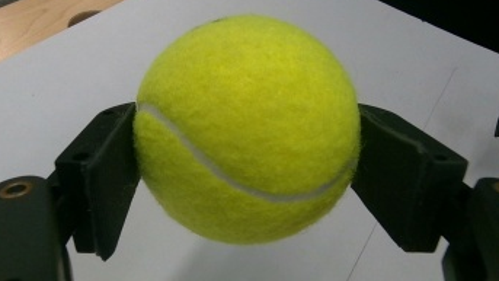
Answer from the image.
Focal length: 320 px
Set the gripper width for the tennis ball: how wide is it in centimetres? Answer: Approx. 6.7 centimeters.
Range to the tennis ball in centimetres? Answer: Approx. 7.9 centimeters.
